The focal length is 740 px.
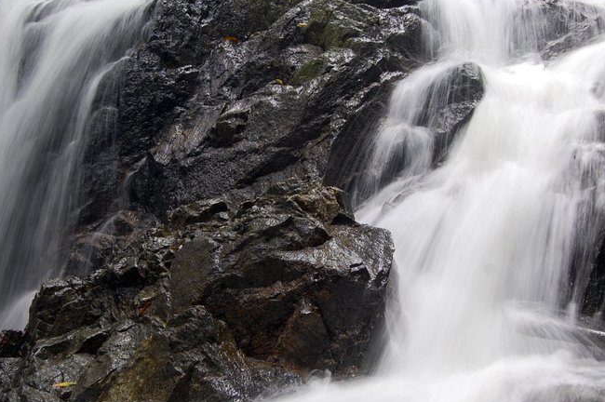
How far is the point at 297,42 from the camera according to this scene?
8.26m

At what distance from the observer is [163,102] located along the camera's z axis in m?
8.10

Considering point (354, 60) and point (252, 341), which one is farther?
point (354, 60)

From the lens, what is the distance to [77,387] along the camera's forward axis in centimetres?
487

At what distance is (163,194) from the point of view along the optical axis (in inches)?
288

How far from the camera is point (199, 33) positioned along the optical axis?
851 centimetres

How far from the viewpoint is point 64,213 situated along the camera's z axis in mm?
7507

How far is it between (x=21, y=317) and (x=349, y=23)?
4565 mm

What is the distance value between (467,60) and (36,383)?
6070 millimetres

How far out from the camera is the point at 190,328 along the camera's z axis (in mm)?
5027

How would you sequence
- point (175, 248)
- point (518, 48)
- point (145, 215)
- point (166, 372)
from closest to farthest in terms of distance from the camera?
point (166, 372), point (175, 248), point (145, 215), point (518, 48)

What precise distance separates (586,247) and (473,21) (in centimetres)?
484

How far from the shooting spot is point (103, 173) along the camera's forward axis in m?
7.72

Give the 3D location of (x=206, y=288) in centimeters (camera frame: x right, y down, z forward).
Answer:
(-70, 63, 531)

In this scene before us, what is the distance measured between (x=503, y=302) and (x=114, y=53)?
515 centimetres

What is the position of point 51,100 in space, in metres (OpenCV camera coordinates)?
(-2.81, -1.13, 8.13)

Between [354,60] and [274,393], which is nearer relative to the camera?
[274,393]

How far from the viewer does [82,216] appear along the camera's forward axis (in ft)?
24.7

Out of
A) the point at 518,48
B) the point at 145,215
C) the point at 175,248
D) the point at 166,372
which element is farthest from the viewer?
the point at 518,48

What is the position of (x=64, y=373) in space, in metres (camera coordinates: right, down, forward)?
(-1.64, 1.19, 5.02)

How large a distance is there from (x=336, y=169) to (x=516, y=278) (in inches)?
76.5

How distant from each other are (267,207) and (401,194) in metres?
1.63

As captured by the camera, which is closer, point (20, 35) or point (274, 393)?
point (274, 393)
